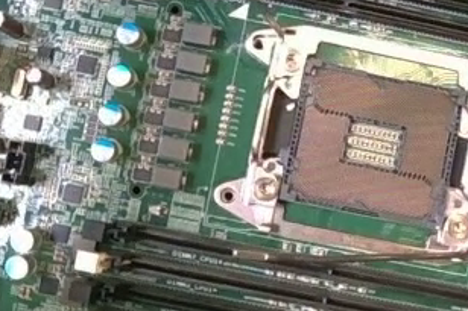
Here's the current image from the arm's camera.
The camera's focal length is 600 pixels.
Operator: Would the empty CPU socket at (369, 144) go between two walls 30 millimetres apart?
Robot: no
Operator: Tell me how far into the scene the empty CPU socket at (369, 144) sits, measured from the camera. Roughly is fine. Write numbers in words.
Robot: two hundred eighteen millimetres
